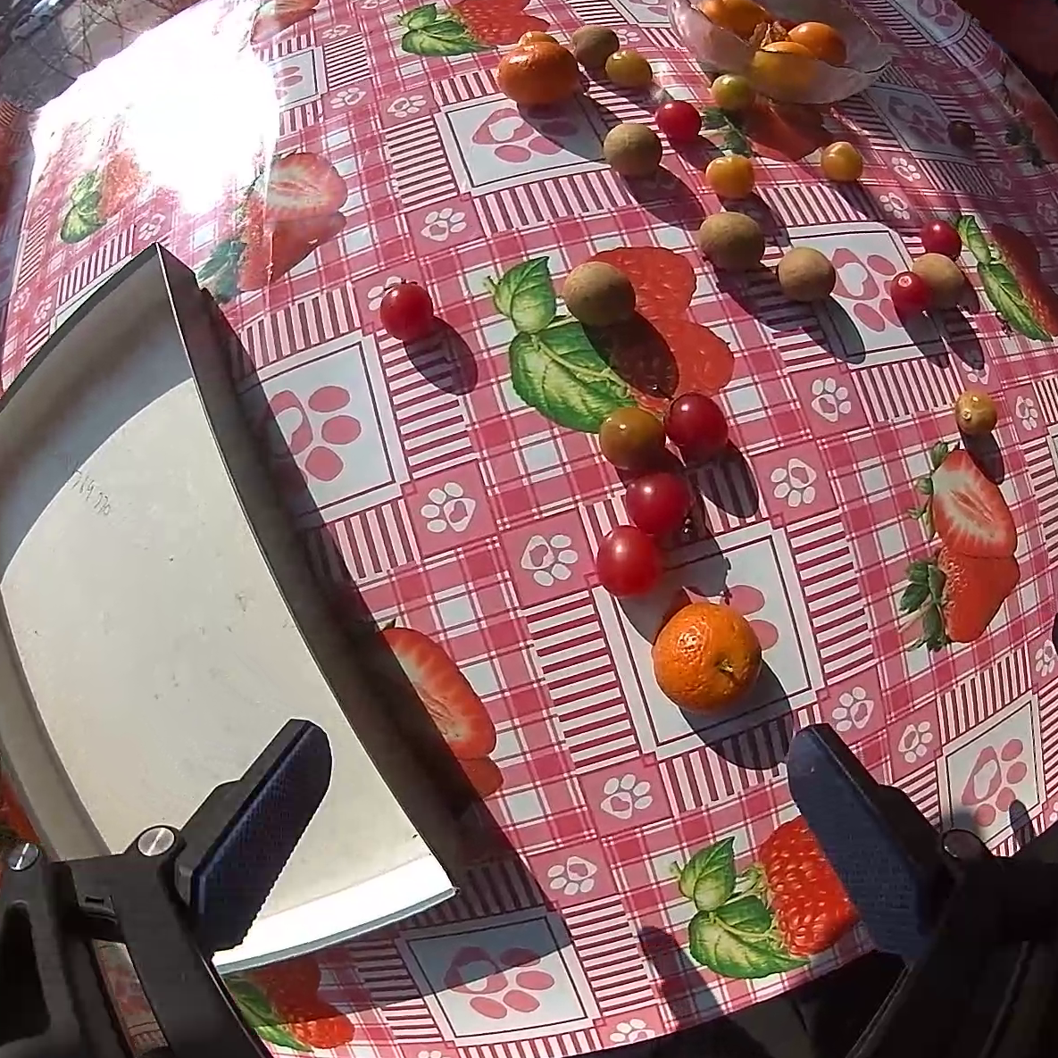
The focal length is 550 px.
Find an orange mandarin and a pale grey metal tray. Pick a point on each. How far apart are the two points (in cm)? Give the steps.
Orange mandarin: at (705, 656), depth ~ 16.6 cm
Pale grey metal tray: at (132, 600), depth ~ 19.1 cm
Offset in the image plane ~ 23.4 cm
Depth offset = 19.1 - 16.6 = 2.5 cm
Distance = sqrt(offset in the image plane**2 + depth offset**2) = sqrt(23.4**2 + 2.5**2) = 23.5 cm
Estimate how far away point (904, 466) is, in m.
0.198
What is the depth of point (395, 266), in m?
0.199
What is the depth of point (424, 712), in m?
0.196
